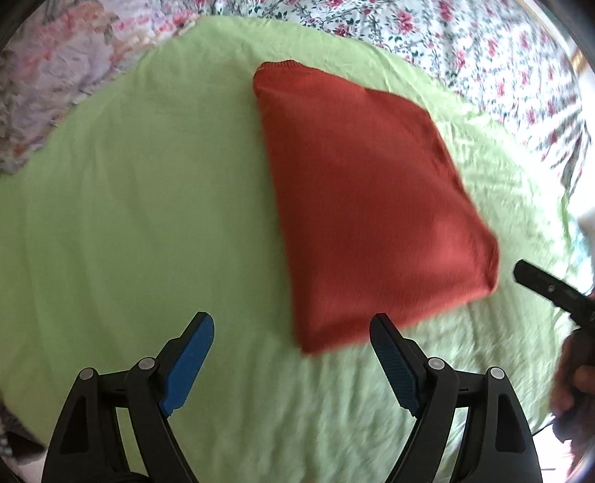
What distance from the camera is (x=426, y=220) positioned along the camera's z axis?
7.79 inches

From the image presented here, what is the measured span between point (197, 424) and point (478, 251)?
319mm

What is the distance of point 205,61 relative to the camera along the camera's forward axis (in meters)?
0.258

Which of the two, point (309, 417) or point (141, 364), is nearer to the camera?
point (141, 364)

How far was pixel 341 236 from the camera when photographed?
0.591 ft

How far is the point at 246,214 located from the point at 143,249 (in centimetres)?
9.5

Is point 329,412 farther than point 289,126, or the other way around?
point 289,126

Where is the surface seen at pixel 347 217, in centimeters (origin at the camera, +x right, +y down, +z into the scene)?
(4.0, -2.0, 18.6)

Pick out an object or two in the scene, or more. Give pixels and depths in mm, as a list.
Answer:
- light green sheet (143, 224): 174 mm
- rust-red knit garment (365, 201): 193 mm

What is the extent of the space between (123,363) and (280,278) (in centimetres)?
15.4

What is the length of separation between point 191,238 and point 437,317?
0.248 meters

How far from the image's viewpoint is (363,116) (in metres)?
0.239

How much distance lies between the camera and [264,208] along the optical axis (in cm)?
20.3

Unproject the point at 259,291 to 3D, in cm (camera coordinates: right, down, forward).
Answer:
(-2.9, 3.9, 18.1)

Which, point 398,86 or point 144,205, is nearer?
point 144,205

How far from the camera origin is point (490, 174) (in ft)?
0.985

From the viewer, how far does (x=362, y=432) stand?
0.501ft

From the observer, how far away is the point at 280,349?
16.9cm
